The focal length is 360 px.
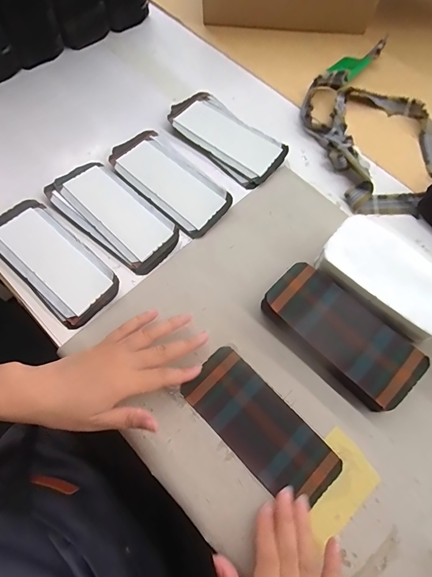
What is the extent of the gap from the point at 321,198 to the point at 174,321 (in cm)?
25.6

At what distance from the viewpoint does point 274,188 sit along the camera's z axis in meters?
0.469

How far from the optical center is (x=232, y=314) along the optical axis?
40.4cm

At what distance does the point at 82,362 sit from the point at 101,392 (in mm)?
38

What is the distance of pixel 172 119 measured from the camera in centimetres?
49.9

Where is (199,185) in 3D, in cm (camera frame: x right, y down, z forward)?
(-2.1, -13.2, 46.2)

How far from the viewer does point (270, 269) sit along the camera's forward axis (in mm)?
425

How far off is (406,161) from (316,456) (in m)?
0.404

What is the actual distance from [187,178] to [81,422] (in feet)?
1.022

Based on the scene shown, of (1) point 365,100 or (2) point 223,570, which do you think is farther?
(1) point 365,100

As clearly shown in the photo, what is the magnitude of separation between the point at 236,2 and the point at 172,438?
0.619m

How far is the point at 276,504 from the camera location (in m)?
0.323

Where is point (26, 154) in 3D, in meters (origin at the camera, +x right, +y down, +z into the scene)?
(-0.264, -0.186, 0.500)

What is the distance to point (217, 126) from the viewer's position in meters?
0.501

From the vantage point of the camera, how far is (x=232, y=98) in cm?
53.4

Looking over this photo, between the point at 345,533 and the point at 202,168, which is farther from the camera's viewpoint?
the point at 202,168

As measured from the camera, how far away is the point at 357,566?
1.029ft

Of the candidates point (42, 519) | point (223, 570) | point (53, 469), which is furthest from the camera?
point (53, 469)

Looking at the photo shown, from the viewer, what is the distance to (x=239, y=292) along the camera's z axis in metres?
0.415

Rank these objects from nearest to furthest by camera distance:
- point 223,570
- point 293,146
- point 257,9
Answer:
1. point 223,570
2. point 293,146
3. point 257,9

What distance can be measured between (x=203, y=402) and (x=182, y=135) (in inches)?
14.07

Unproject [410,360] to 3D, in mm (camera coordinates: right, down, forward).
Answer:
(195, 73, 360)
